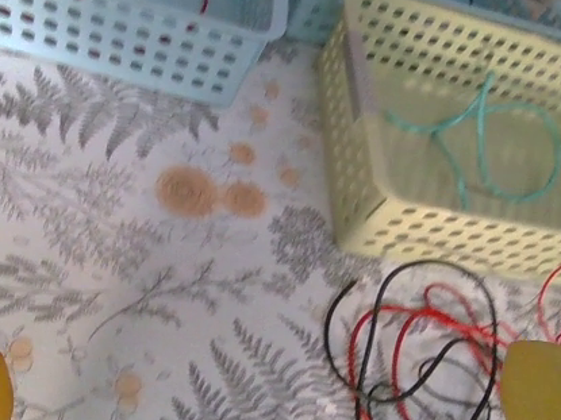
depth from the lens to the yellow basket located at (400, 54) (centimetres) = 46.5
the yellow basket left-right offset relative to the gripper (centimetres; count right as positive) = 13.4
